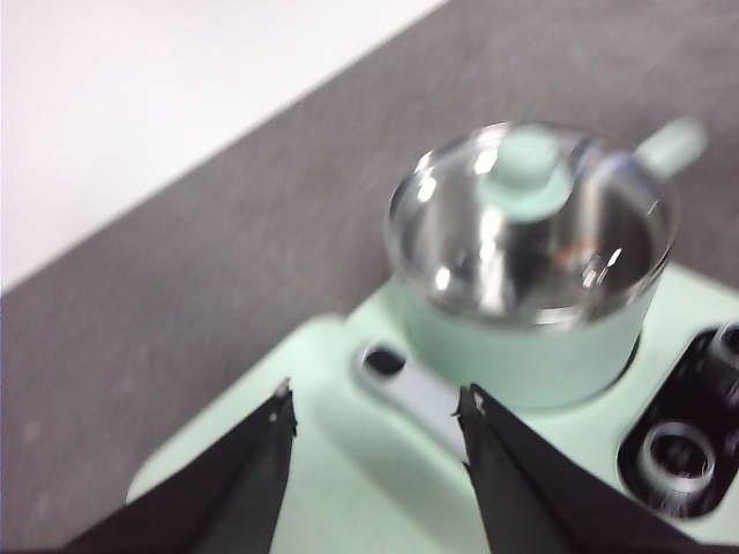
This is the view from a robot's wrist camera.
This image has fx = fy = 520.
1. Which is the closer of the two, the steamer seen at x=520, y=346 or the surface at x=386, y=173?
the steamer seen at x=520, y=346
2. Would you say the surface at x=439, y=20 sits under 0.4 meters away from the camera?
no
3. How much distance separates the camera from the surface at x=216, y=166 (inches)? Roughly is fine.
26 inches
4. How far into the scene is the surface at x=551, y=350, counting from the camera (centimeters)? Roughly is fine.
27 centimeters
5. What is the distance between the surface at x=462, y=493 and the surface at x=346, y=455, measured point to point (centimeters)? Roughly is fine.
6 centimeters
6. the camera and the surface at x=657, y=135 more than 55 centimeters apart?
no
